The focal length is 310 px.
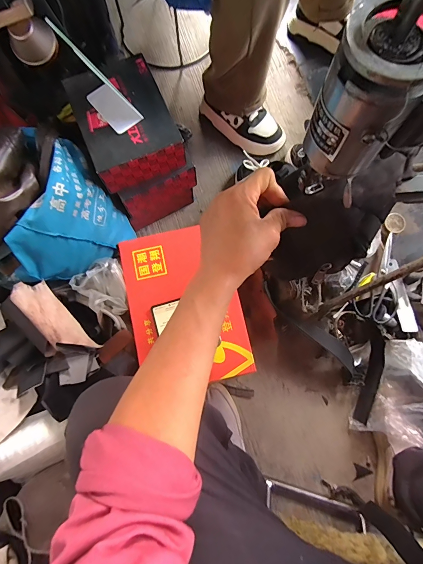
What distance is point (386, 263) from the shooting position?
0.67 m

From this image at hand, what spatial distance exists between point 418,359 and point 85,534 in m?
0.66

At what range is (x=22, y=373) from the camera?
572 millimetres

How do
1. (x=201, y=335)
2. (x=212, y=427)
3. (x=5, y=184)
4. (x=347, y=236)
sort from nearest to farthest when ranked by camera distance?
1. (x=201, y=335)
2. (x=347, y=236)
3. (x=212, y=427)
4. (x=5, y=184)

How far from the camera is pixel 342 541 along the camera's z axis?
415 mm

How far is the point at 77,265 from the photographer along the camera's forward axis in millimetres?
592

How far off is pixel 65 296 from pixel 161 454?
46.1cm

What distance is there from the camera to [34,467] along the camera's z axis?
0.52 meters

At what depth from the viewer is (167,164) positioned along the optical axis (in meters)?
0.60

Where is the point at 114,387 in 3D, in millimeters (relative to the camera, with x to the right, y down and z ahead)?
(-119, 129, 379)

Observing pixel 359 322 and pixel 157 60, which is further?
pixel 157 60

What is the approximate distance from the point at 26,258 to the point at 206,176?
46.5 cm

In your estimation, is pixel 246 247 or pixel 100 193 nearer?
pixel 246 247

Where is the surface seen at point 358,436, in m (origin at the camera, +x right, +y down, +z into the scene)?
(0.313, 0.330, 0.661)

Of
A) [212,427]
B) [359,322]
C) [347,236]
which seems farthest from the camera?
[359,322]

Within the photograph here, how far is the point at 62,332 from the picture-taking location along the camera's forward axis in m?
0.54

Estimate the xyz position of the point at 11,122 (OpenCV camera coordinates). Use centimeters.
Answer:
(-40.5, -32.5, 63.0)

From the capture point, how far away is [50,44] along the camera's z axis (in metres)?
0.53

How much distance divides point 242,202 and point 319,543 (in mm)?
449

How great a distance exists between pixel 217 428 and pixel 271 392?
32.4 centimetres

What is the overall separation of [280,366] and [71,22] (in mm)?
827

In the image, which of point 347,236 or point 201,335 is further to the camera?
point 347,236

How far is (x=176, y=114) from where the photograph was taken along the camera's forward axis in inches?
32.03
